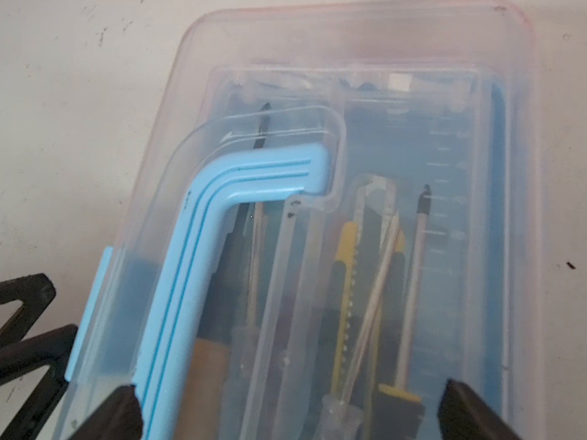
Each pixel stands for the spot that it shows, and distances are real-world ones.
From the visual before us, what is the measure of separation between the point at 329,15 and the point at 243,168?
0.714 ft

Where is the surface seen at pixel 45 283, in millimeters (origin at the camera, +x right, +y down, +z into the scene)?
(-136, 32, 219)

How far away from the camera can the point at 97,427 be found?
3.21 inches

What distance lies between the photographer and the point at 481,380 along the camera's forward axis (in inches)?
7.77

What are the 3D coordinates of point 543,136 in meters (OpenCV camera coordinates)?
(0.150, -0.048, 0.240)

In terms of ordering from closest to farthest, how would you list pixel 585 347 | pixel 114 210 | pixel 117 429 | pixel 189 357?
pixel 117 429 < pixel 189 357 < pixel 585 347 < pixel 114 210

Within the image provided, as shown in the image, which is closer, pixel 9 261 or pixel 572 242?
pixel 572 242

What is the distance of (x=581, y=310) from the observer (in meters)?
0.213

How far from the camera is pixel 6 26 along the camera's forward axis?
41.6cm

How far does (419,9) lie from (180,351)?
0.276 meters

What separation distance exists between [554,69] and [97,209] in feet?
1.106

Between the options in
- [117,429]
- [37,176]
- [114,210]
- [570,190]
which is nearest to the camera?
[117,429]

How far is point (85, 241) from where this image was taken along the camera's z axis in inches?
12.01

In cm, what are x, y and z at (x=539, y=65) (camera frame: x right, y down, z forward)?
(15.9, -9.4, 25.3)

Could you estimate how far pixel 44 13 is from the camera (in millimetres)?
405

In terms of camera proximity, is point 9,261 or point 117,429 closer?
point 117,429

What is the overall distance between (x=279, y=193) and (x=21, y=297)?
0.162m

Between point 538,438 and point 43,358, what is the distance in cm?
22.2

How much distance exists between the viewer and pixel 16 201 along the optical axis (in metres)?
0.336

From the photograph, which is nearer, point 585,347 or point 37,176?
point 585,347

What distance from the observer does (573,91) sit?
243mm

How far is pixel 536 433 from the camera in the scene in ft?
0.659

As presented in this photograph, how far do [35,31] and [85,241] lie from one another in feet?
0.825
